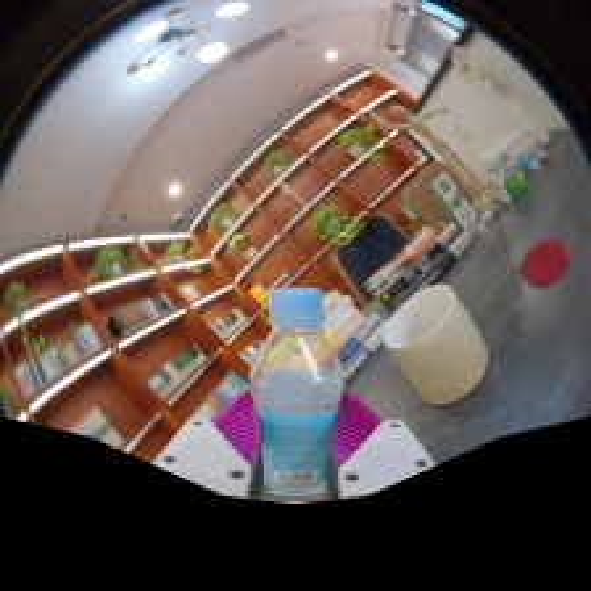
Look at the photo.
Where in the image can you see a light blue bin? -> no light blue bin in view
If I'm looking through this camera, how far away is the spot at (310, 222)? Round it. -> 2.4 m
Between the spot at (267, 146) and the spot at (341, 120), how far is it? Round it. -> 0.9 m
Which one is farther, camera-wise: the spot at (286, 127) or the cream-coloured cup? -> the spot at (286, 127)
Find a dark chair and give the pixel. -> (378, 251)
